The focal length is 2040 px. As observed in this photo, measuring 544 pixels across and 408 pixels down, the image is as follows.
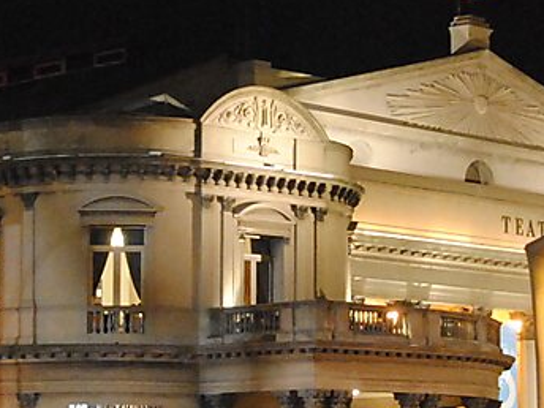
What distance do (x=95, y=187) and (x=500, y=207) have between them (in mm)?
18469

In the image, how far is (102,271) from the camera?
46.5 m

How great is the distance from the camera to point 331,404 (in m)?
45.3

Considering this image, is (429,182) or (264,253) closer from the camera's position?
(264,253)

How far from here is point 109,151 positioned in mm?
45526

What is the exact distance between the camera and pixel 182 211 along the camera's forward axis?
46473 mm

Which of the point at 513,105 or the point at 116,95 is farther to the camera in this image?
the point at 513,105

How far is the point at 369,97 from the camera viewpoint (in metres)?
57.8

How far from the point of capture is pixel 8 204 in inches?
1821

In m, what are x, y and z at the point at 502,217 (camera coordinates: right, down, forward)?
(6.85, 0.40, 60.83)

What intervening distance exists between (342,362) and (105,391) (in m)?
5.39

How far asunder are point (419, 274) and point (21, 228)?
16.1m

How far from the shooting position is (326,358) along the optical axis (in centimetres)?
4504

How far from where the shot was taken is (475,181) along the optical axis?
202 feet

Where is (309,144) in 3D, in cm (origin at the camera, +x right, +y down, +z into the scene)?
(88, -141, 4849)

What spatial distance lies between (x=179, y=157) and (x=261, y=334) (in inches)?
174

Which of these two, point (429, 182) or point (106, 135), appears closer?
point (106, 135)

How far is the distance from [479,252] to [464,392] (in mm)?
11987

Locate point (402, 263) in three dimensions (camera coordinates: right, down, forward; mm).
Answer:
(3712, 1689, 58032)

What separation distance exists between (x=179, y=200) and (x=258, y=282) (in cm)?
334

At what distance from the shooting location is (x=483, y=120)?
61559 millimetres
